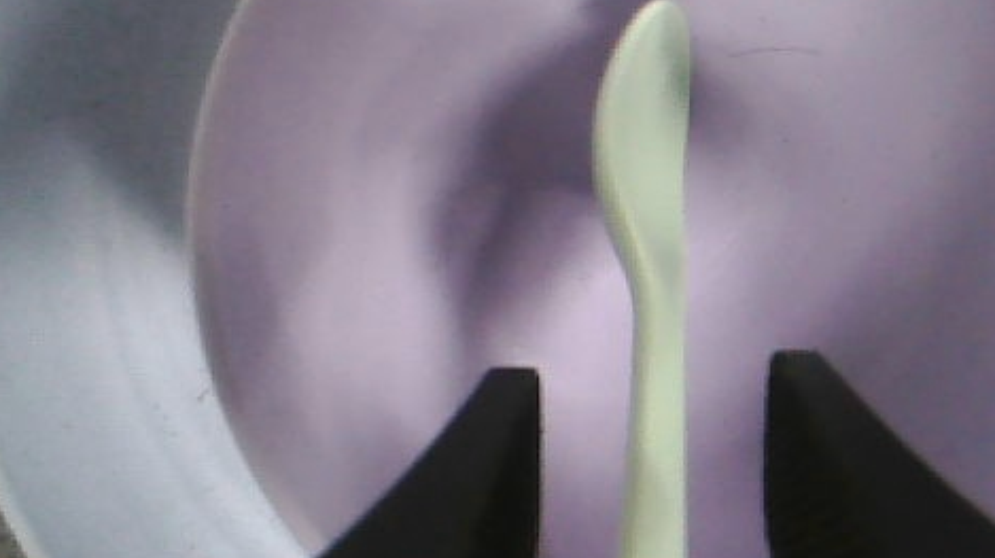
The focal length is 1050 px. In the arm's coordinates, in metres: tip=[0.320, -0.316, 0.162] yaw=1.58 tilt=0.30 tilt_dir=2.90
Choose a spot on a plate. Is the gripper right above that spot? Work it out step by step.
Plate: pixel (128, 495)
Going straight down, the gripper lands at: (638, 378)
Error right in the image ≈ -0.082 m
Error up in the image ≈ -0.033 m
Image right, in the arm's axes = (cos(yaw), sin(yaw)) = (cos(1.58), sin(1.58)) = (-0.009, 1.000)
Image up, in the arm's axes = (-sin(yaw), cos(yaw)) = (-1.000, -0.009)
Move = error right × image right + error up × image up = -0.082 × (-0.009, 1.000) + (-0.033) × (-1.000, -0.009) = (0.034, -0.082) m
New position = tip + move = (0.320, -0.316) + (0.034, -0.082) = (0.354, -0.398) m
Length of the move = √(0.034² + (-0.082)²) = 0.089 m
Lined up (within 0.02 m)? 0.089 ≥ 0.02, so no
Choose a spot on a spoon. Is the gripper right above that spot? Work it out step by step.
Spoon: pixel (646, 83)
Going straight down, the gripper lands at: (638, 378)
Error right in the image ≈ 0.004 m
Error up in the image ≈ 0.038 m
Image right, in the arm's axes = (cos(yaw), sin(yaw)) = (cos(1.58), sin(1.58)) = (-0.009, 1.000)
Image up, in the arm's axes = (-sin(yaw), cos(yaw)) = (-1.000, -0.009)
Move = error right × image right + error up × image up = 0.004 × (-0.009, 1.000) + 0.038 × (-1.000, -0.009) = (-0.038, 0.004) m
New position = tip + move = (0.320, -0.316) + (-0.038, 0.004) = (0.282, -0.312) m
Length of the move = √((-0.038)² + 0.004²) = 0.038 m
Lined up (within 0.02 m)? 0.038 ≥ 0.02, so no
